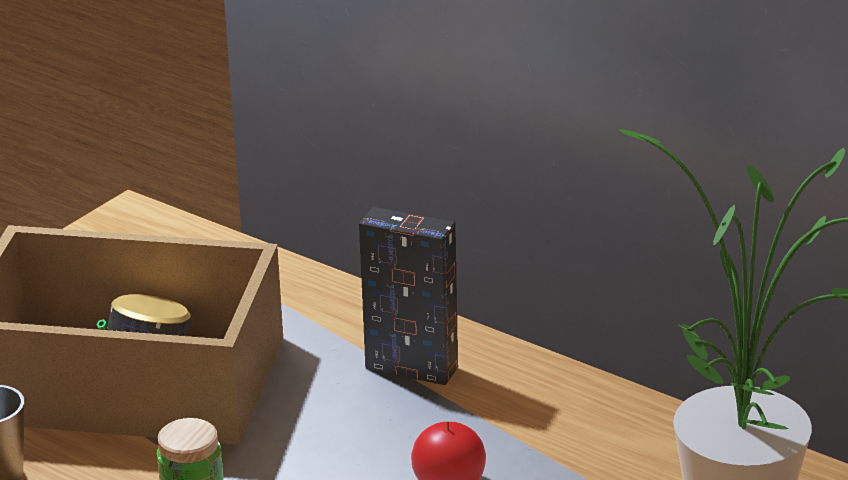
| the box @ (409, 295) camera depth | 8ft |
| the can @ (148, 315) observed depth | 8ft |
| distant one of point (38, 257), the jar @ (189, 451) | point (38, 257) |
| d(the jar @ (189, 451), the box @ (409, 295)) | 1ft |
| point (170, 346) depth value | 8ft |
